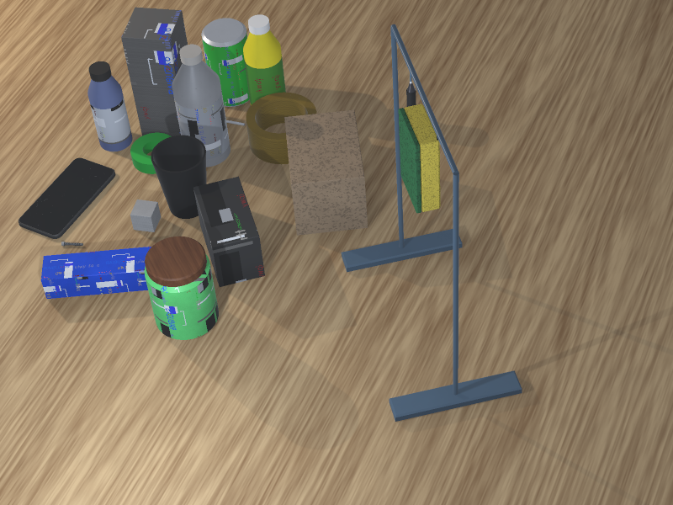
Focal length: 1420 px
- If you measured from the camera, how much farther would point (129, 140) be than the jar at (181, 288), in m?
- 0.33 m farther.
- What depth does the camera see the bottle at (108, 108) at, in m?
- Roughly 2.03 m.
- i need the depth for point (549, 165)
[m]
- Close to 2.01 m.
- Let me know the depth of the cup at (180, 172). [m]
- The camera is 1.90 m from the cup at (180, 172).
- dist the cup at (180, 172) to the bottle at (108, 108), in m?
- ~0.20 m
